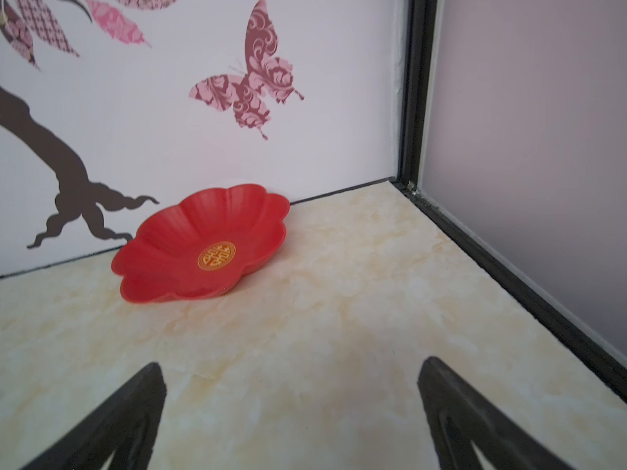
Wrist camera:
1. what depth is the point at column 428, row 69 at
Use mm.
431mm.
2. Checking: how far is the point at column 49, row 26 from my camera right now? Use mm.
320mm.
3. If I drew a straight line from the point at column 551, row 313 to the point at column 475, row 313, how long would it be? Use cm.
10.9cm.
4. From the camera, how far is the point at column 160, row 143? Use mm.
432mm.
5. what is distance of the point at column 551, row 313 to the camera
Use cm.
31.9cm.
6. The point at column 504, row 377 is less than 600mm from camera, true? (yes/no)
Yes.
